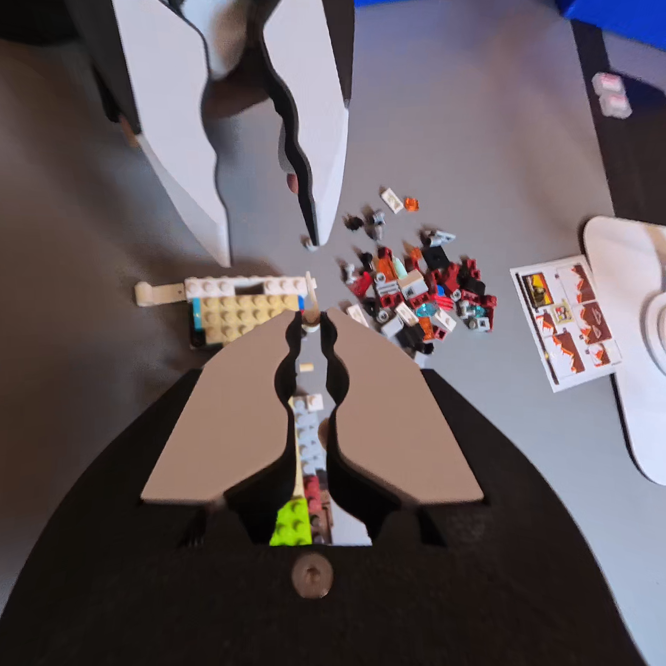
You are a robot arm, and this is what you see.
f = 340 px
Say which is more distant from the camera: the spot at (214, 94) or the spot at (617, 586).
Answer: spot at (617, 586)
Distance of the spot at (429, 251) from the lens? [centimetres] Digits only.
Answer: 25.0
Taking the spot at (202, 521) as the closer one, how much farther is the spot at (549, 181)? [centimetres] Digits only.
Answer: 25.9
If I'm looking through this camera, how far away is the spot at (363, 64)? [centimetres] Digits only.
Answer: 27.5
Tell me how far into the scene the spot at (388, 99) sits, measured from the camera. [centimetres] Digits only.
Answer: 27.6
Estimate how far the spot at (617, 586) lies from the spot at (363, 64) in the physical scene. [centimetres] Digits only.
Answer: 42.0
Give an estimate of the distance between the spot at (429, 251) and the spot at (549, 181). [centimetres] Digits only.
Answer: 16.0
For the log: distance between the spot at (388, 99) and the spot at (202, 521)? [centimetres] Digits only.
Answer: 31.5
